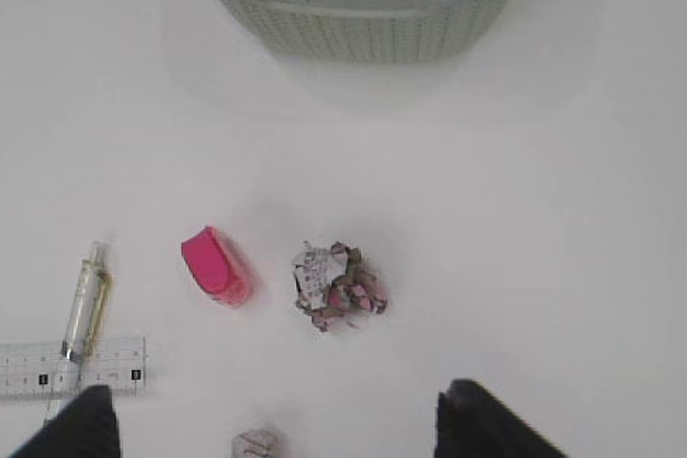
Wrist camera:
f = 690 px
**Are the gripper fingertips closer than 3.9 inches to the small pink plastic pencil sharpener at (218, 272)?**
no

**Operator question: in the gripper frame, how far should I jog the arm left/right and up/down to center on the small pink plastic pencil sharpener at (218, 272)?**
left: 0.9 inches, down: 2.6 inches

